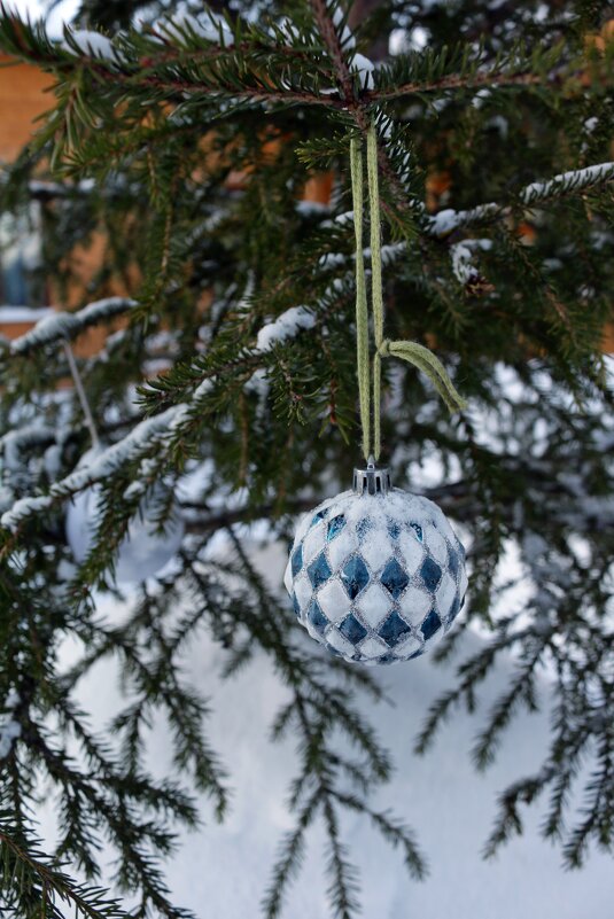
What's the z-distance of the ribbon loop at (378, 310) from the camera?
36.0 centimeters
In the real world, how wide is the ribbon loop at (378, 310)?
1.0 centimeters
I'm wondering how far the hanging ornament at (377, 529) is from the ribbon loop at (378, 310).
8.2 centimeters
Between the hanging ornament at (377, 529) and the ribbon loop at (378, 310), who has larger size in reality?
The hanging ornament
